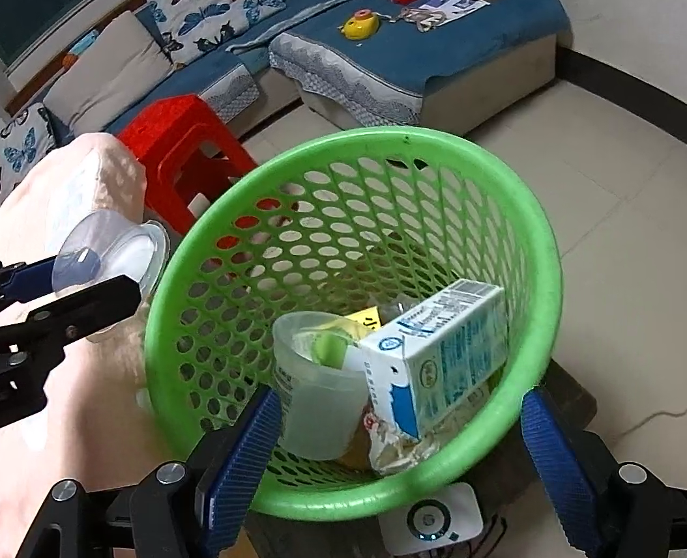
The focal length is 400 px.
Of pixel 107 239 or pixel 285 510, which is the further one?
pixel 107 239

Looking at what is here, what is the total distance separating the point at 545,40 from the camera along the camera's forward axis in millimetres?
1002

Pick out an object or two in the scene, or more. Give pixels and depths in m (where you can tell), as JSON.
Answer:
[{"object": "basket", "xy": [548, 271], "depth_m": 0.182}, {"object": "clear plastic cup", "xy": [313, 389]}, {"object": "blue-and-white milk carton", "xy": [444, 359], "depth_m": 0.232}]

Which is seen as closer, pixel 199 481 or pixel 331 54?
pixel 199 481

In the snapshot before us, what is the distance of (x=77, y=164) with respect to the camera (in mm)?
460

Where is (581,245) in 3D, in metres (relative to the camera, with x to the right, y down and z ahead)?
(0.565, -0.085, 0.842)

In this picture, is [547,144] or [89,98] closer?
[547,144]

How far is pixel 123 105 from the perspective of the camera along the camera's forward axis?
1549 mm

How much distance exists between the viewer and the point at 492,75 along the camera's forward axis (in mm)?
999

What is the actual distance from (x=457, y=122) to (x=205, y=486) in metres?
1.163

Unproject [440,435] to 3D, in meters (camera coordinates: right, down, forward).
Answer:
(0.065, 0.108, 0.256)

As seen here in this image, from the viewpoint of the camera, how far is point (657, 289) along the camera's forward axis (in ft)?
2.333

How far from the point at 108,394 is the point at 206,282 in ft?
0.388

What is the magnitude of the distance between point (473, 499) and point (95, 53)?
7.088 ft

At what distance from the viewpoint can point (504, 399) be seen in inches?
6.23

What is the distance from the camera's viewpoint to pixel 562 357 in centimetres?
72.6

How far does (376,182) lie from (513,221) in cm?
14.4

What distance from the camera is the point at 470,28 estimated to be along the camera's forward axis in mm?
919
